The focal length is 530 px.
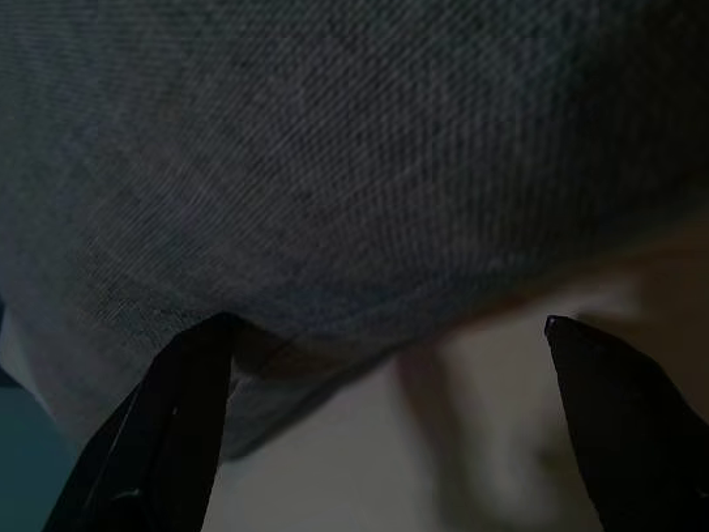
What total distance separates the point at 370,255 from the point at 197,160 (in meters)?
0.027

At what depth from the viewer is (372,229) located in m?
0.068

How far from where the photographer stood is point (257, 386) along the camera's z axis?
4.36 inches

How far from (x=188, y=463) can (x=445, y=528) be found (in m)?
0.122

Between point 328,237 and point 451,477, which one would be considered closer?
point 328,237

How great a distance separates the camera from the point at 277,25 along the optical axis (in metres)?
0.060

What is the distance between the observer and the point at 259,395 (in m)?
0.116

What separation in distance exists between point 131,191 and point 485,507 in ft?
0.458

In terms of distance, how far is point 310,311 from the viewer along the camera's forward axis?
88 millimetres

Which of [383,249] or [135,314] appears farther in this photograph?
[135,314]

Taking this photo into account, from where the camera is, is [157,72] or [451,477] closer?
[157,72]

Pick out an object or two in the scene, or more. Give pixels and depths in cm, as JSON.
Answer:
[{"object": "grey pillow", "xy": [350, 137], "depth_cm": 6.2}]

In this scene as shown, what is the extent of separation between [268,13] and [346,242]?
0.029 m

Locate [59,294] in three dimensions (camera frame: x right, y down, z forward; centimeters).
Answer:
(-6.7, 0.7, 12.0)

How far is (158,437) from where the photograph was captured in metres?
0.073

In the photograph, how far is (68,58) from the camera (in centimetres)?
8.2

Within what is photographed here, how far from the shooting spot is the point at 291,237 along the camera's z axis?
0.246 feet

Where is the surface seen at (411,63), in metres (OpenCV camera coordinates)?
(0.006, -0.022, 0.058)
